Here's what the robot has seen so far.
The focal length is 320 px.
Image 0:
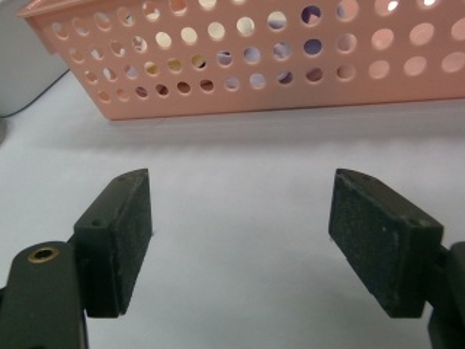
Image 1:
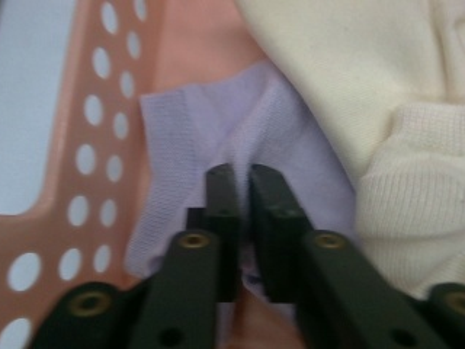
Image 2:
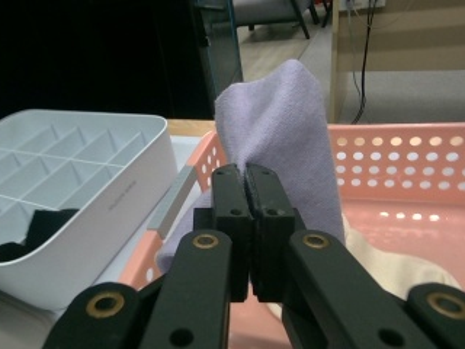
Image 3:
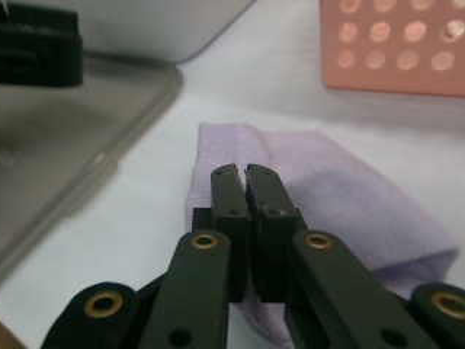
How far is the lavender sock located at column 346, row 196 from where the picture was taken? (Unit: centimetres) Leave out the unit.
11.2
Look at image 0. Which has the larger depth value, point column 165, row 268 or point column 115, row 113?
point column 115, row 113
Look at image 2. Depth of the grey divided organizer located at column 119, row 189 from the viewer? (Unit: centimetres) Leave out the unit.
30.7
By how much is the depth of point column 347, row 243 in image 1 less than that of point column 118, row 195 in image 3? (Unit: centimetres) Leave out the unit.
10.6
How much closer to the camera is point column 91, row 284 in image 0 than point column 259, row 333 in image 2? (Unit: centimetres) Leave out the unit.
16.4
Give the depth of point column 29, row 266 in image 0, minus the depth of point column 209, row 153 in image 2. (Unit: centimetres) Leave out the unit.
-25.7
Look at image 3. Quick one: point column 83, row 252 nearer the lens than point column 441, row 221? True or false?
false
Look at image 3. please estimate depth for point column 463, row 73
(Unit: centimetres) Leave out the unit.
16.1
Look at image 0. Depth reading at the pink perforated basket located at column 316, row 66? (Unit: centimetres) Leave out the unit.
15.9
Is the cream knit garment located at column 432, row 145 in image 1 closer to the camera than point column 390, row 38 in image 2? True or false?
true
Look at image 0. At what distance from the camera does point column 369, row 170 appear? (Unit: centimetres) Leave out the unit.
14.3
